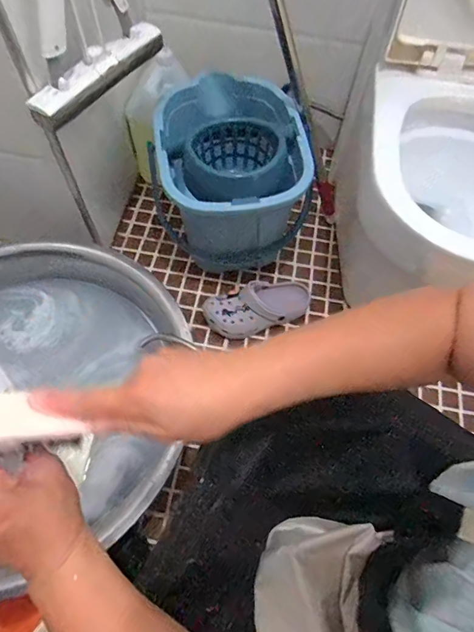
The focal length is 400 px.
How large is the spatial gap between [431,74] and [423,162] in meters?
0.152

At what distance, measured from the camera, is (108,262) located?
808 mm

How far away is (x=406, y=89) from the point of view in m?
0.757

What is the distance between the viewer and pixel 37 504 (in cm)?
28.5

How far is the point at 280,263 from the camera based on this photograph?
3.302ft

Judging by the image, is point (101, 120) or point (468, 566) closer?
point (468, 566)

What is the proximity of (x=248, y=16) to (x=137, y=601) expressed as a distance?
1080 millimetres

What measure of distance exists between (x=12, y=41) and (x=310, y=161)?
1.657 feet

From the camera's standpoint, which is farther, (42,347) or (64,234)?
(64,234)

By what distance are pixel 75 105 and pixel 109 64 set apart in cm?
8.6

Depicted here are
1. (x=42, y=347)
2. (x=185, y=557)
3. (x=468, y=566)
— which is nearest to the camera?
(x=468, y=566)

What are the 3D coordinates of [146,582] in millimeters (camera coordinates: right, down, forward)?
(-152, 445, 667)

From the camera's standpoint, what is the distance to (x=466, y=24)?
70.0 cm

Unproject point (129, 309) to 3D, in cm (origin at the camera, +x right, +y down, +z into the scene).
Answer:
(-22.7, -1.4, 84.7)

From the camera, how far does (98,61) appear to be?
0.640 metres

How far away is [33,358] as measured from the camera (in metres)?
0.793

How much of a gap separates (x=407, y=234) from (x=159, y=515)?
642 millimetres

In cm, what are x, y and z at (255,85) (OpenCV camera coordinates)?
(4.0, -49.7, 86.1)

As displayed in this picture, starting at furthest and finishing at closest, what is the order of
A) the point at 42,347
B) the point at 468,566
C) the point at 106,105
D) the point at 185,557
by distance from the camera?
the point at 106,105
the point at 42,347
the point at 185,557
the point at 468,566

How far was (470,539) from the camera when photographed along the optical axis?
25.8cm

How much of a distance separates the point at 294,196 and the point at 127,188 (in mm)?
523

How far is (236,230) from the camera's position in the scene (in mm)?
969

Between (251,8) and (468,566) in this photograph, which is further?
(251,8)
